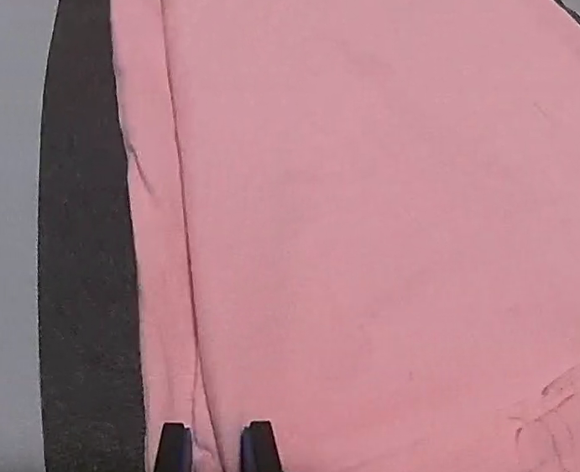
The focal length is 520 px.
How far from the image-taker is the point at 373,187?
161 mm

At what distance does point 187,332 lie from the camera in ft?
0.415

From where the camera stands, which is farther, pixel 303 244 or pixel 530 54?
pixel 530 54

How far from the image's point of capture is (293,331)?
5.11 inches

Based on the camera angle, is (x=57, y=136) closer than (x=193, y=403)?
No

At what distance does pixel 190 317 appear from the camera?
0.421 feet

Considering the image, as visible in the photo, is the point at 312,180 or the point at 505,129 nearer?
the point at 312,180

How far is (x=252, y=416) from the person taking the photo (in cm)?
11.6

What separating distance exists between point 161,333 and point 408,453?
0.070 meters

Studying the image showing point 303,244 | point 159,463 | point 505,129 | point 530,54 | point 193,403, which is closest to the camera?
point 159,463

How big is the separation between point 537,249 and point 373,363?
0.262 ft

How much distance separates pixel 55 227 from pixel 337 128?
95mm

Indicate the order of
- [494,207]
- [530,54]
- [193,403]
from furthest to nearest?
[530,54], [494,207], [193,403]

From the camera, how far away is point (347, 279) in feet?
0.463

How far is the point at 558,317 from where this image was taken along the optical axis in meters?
0.153

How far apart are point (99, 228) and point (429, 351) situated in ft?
0.321

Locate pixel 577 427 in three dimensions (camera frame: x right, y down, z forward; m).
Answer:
(0.090, 0.054, 0.133)

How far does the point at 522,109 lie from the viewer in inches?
8.18

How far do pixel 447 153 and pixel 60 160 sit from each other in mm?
131

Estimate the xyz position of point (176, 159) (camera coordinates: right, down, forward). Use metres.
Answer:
(-0.033, -0.023, 0.152)

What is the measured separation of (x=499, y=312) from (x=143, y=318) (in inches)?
4.06

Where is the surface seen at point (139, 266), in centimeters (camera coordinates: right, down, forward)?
(-4.0, 0.8, 13.4)

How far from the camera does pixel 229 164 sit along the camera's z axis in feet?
0.504
